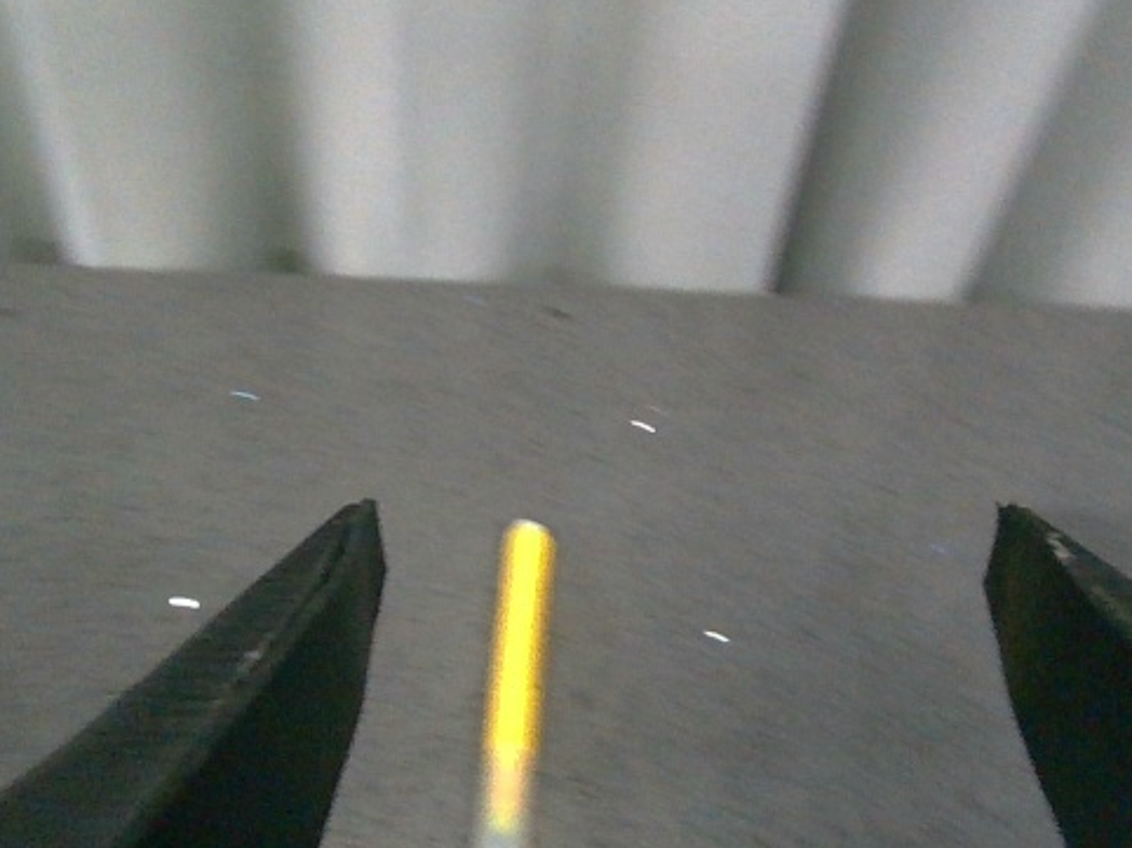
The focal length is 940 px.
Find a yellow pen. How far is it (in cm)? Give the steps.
Pixel: (517, 719)
Edge pixels: (485, 693), (543, 698)
Span in pixels = sqrt((543 - 485)^2 + (698 - 693)^2) = 58 px
Real span ≈ 2.1 cm
Depth = focal length * real span / span in pixels = 940 * 2.1 / 58 = 34.0 cm
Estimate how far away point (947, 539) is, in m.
0.43
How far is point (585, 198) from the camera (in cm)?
52.9
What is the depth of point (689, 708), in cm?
34.9
